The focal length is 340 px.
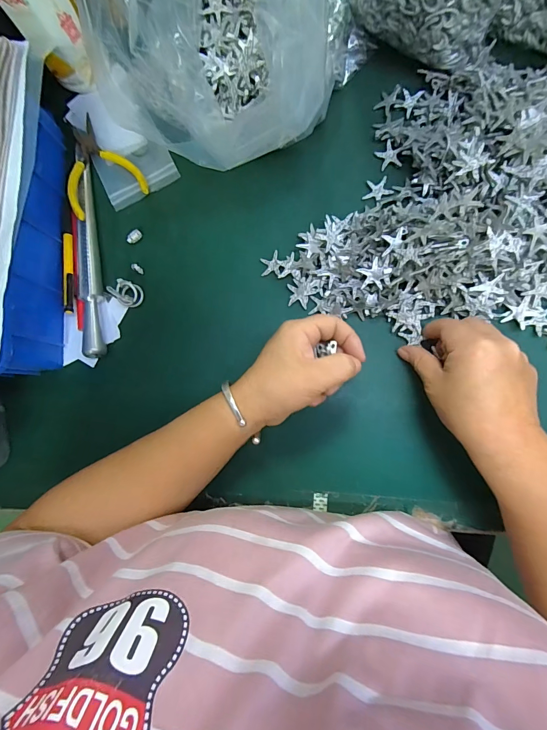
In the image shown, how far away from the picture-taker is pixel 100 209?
1.228 ft

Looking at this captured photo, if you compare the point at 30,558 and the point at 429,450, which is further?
the point at 429,450

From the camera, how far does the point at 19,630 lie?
153 mm

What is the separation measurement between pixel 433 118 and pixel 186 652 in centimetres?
45.8

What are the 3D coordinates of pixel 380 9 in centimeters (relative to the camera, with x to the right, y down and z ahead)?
(9.9, -32.9, 31.8)

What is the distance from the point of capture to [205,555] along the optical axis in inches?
7.57

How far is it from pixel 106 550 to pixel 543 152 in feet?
1.434

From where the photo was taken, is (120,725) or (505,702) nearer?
(120,725)

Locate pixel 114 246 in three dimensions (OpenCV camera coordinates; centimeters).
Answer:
(-17.0, -12.6, 36.7)

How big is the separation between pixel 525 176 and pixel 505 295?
0.097 metres

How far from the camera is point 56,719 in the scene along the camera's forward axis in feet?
0.391

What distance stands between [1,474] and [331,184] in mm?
454

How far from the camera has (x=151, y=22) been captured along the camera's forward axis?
0.972 feet

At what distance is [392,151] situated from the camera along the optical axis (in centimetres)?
34.5

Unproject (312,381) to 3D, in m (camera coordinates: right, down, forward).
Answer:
(0.029, 0.012, 0.249)

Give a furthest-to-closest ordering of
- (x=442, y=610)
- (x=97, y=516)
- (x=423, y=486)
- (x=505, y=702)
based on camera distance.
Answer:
(x=423, y=486) > (x=97, y=516) > (x=442, y=610) > (x=505, y=702)

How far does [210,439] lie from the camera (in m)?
0.257

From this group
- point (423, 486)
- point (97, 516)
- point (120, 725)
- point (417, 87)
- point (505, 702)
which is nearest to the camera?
point (120, 725)

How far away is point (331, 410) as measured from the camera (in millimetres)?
328

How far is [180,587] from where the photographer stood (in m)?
0.170

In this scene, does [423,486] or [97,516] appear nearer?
[97,516]

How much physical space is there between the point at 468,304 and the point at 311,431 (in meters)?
0.184

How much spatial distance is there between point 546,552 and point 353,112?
42.4 centimetres
